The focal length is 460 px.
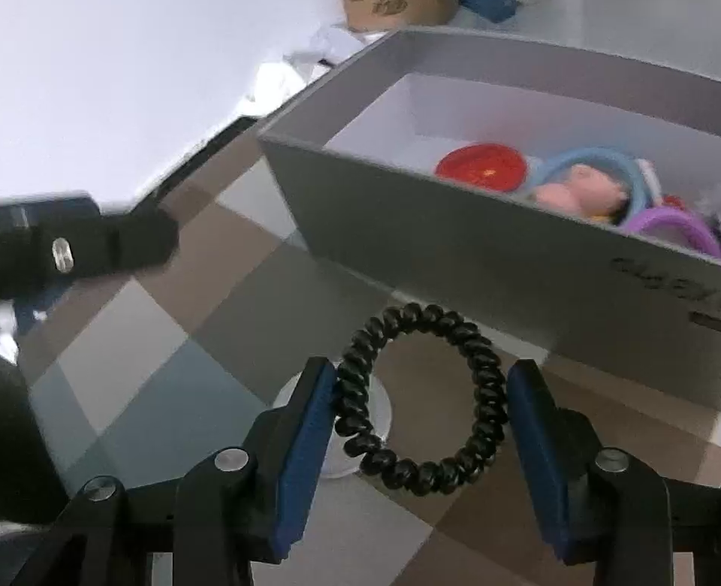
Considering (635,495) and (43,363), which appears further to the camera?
(43,363)

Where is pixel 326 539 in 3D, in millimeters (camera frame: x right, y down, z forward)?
(-12, 75, 128)

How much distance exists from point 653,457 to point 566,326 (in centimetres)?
5.0

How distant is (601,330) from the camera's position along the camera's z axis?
0.395 feet

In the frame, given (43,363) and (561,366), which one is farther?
(43,363)

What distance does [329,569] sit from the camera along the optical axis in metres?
0.122

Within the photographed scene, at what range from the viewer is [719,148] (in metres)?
0.134

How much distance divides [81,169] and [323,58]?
2.146 feet

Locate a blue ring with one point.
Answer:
(592, 161)

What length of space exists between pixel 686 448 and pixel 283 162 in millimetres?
164

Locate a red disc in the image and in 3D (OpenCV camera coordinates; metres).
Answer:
[481, 170], at (0.053, -0.054, 0.196)

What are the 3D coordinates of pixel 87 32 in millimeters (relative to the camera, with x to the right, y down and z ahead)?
(-571, -492, 703)

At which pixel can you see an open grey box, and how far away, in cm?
[487,240], 12.2 cm

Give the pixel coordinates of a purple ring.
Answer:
(686,228)

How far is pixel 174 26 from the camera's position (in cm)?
82.6

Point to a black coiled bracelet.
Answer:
[412, 476]

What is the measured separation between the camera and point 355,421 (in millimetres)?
108

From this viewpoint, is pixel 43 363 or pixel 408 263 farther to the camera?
pixel 43 363

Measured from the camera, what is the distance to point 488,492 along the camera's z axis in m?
0.124

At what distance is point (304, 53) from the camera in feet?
3.558

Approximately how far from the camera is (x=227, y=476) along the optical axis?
0.075 meters

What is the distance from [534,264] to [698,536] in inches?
3.17
